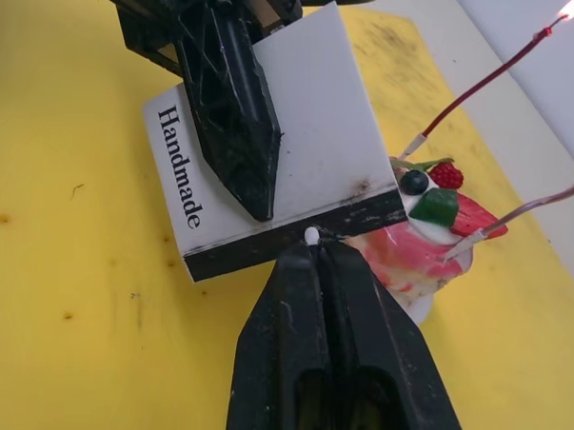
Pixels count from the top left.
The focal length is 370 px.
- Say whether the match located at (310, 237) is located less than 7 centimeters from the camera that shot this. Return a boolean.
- false
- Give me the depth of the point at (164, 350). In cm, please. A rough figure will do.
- approx. 18 centimeters
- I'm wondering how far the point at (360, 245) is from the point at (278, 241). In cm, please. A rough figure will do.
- approx. 9 centimeters
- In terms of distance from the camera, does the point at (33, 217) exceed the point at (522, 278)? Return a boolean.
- false
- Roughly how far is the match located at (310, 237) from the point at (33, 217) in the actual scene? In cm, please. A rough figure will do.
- approx. 15 centimeters
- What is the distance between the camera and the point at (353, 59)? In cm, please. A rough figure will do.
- approx. 12 centimeters
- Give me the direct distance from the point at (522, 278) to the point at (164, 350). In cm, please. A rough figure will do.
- approx. 34 centimeters
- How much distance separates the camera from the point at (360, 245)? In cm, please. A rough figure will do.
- approx. 20 centimeters
